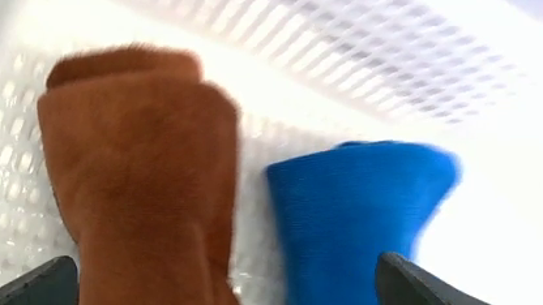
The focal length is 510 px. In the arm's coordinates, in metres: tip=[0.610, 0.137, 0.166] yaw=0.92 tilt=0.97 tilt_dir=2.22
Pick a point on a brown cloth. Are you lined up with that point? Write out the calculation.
Brown cloth: at (140, 136)
Where the gripper would land if it went straight down: (178, 248)
Offset right in the image ≈ -0.016 m
Offset up in the image ≈ 0.044 m
Image right, in the arm's axes = (cos(yaw), sin(yaw)) = (cos(0.92), sin(0.92)) = (0.606, 0.796)
Image up, in the arm's axes = (-sin(yaw), cos(yaw)) = (-0.796, 0.606)
Move = offset right × image right + offset up × image up = -0.016 × (0.606, 0.796) + 0.044 × (-0.796, 0.606) = (-0.045, 0.014) m
Goal = tip + move = (0.610, 0.137) + (-0.045, 0.014) = (0.565, 0.151) m
Length of the move = √((-0.045)² + 0.014²) = 0.047 m
Lined up (within 0.02 m)? 0.047 ≥ 0.02, so no
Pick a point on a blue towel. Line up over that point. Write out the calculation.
Blue towel: at (355, 201)
Where the gripper would land if it went straight down: (178, 248)
Offset right in the image ≈ 0.083 m
Offset up in the image ≈ 0.019 m
Image right, in the arm's axes = (cos(yaw), sin(yaw)) = (cos(0.92), sin(0.92)) = (0.606, 0.796)
Image up, in the arm's axes = (-sin(yaw), cos(yaw)) = (-0.796, 0.606)
Move = offset right × image right + offset up × image up = 0.083 × (0.606, 0.796) + 0.019 × (-0.796, 0.606) = (0.035, 0.078) m
Goal = tip + move = (0.610, 0.137) + (0.035, 0.078) = (0.645, 0.215) m
Length of the move = √(0.035² + 0.078²) = 0.085 m
Lined up already (within 0.02 m)? 0.085 ≥ 0.02, so no
